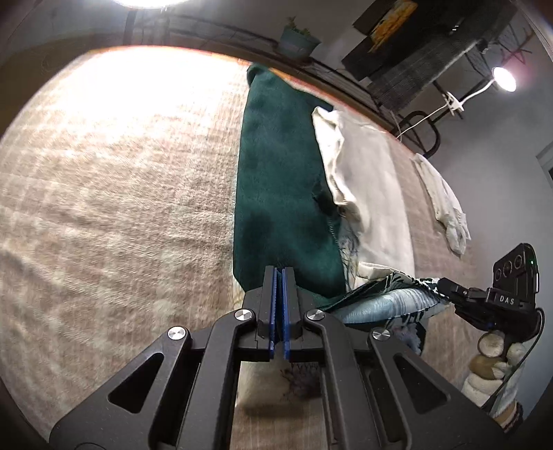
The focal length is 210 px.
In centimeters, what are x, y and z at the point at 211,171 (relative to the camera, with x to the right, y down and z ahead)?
(-6.3, -4.7, 19.8)

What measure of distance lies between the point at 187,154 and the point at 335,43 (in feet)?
4.296

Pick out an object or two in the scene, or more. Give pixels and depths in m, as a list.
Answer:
- beige checked blanket (114, 193): 0.148 m
- plant pot (297, 41): 0.552 m
- dark metal rail (345, 80): 0.818 m

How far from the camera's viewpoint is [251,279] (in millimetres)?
161

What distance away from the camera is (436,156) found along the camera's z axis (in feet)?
3.797

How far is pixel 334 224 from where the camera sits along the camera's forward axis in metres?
0.220

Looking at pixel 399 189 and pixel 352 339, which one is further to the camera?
pixel 399 189

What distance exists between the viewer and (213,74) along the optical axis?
0.894 ft

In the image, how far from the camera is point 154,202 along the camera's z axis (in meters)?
0.162

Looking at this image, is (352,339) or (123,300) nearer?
(352,339)

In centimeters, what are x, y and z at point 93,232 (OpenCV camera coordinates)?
(-15.1, 1.1, 12.8)

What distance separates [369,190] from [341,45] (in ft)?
4.024

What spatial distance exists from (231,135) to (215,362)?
228 mm

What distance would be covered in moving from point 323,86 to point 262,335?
833mm

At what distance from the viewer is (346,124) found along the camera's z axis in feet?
1.125

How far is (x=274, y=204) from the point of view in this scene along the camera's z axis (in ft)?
0.634

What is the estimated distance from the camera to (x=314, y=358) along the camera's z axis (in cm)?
6.6

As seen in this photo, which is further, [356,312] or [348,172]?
[348,172]
